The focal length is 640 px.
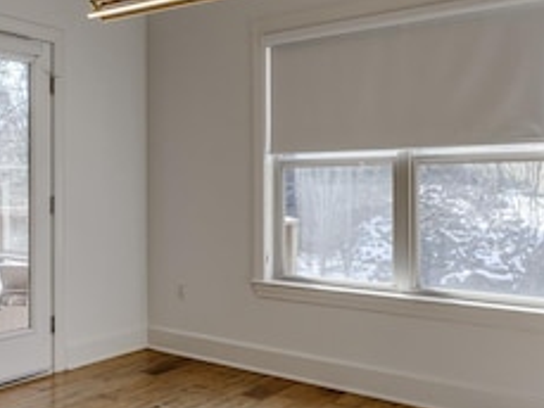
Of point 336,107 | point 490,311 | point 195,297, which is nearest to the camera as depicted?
point 490,311

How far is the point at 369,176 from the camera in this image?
4073mm

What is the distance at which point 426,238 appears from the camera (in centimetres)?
384

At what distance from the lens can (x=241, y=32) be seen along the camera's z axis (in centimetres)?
455

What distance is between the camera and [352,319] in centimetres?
406

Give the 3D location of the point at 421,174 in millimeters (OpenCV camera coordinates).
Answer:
(910, -182, 3851)

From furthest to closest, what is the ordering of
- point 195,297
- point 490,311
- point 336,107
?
point 195,297, point 336,107, point 490,311

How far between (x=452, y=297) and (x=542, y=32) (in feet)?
5.11

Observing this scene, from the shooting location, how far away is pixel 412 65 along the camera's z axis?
379cm

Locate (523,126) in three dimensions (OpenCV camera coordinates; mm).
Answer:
(1354, -416, 3392)

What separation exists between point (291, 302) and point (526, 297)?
1.54m

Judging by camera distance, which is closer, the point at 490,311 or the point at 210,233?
the point at 490,311

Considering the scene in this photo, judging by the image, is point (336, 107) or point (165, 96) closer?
point (336, 107)

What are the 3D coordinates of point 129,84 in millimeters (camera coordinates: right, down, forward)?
(-1114, -942, 4997)

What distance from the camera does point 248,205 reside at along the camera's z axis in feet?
14.9

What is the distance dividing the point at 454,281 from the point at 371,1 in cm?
177

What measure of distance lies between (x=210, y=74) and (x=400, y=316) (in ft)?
7.35

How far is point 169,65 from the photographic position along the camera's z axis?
16.4 ft

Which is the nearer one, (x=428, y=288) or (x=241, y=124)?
(x=428, y=288)

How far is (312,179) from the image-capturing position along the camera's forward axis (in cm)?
435

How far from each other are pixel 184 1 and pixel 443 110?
177 cm

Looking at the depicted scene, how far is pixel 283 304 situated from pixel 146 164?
1681 mm

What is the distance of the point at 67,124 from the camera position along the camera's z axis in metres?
4.55
